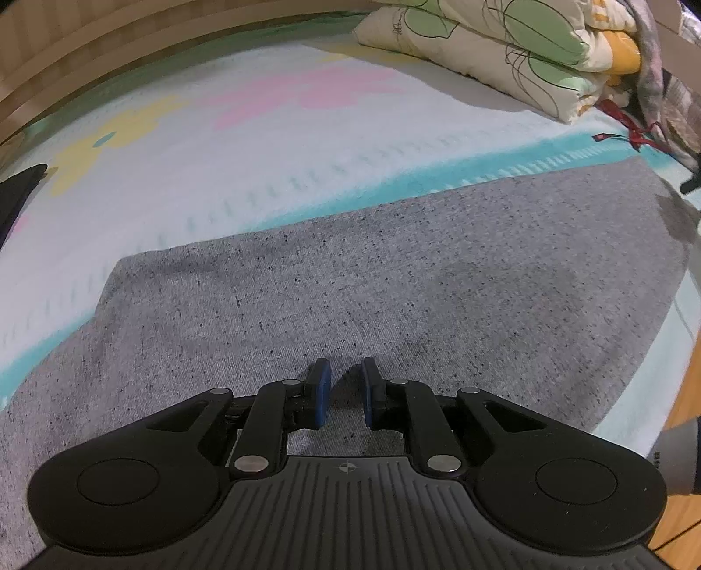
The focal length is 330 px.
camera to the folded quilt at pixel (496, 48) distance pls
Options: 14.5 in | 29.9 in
14.5 in
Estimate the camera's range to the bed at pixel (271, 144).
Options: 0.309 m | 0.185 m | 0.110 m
0.309 m
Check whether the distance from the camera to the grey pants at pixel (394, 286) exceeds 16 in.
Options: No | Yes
No
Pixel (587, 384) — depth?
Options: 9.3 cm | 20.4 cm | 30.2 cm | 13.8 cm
13.8 cm
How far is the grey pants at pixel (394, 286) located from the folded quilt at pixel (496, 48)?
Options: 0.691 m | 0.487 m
0.487 m
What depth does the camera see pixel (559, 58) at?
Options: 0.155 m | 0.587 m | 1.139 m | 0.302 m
0.302 m
